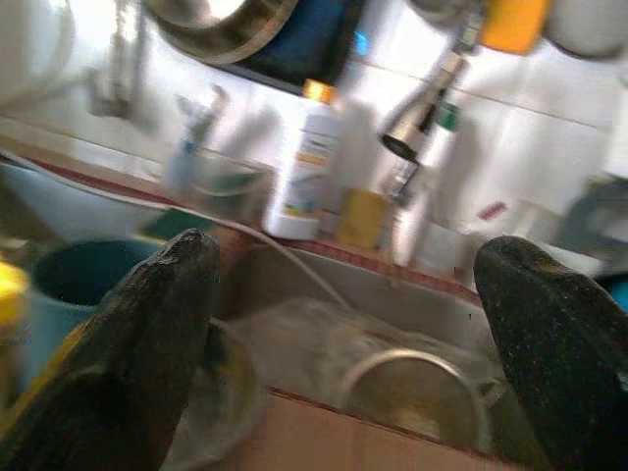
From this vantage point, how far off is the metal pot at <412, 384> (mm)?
518 millimetres

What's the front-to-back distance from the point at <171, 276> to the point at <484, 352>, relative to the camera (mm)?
478 millimetres

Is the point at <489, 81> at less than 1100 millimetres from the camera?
Yep

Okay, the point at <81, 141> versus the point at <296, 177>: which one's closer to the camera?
The point at <296, 177>

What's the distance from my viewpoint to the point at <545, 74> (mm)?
578 millimetres

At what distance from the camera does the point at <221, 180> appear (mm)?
554 millimetres

